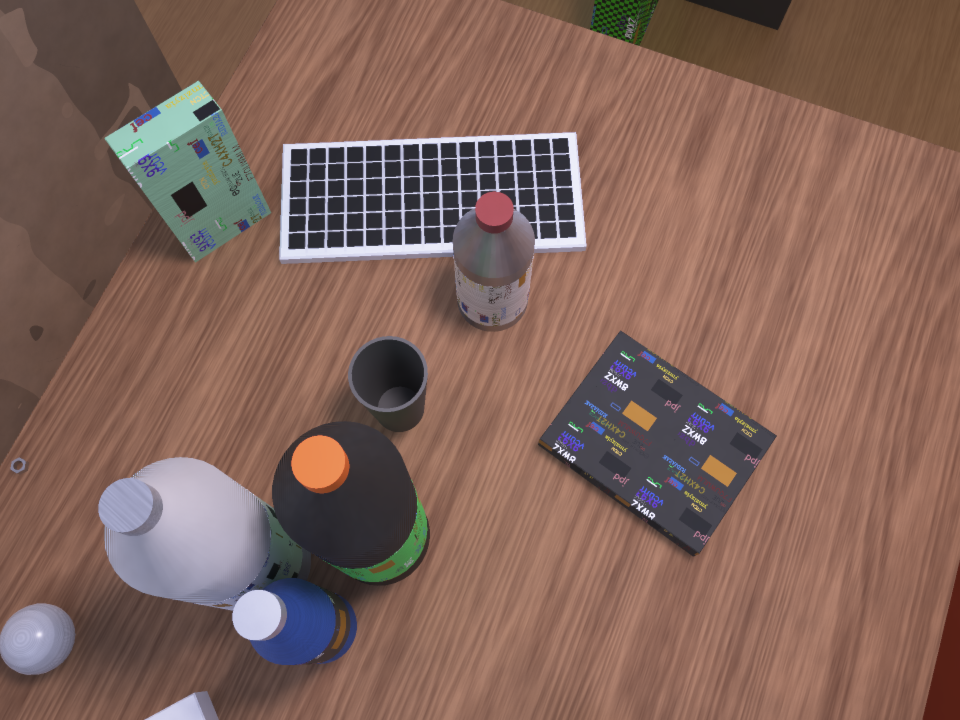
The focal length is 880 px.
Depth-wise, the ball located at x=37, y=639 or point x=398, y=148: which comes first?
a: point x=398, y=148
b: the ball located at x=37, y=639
b

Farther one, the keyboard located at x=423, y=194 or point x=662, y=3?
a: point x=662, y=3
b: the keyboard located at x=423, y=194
a

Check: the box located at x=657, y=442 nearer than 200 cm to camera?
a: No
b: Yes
b

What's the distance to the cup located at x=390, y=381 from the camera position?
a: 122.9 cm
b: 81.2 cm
b

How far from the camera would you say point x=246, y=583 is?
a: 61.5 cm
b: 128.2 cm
a

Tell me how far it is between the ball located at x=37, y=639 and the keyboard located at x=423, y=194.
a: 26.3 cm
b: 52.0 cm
b

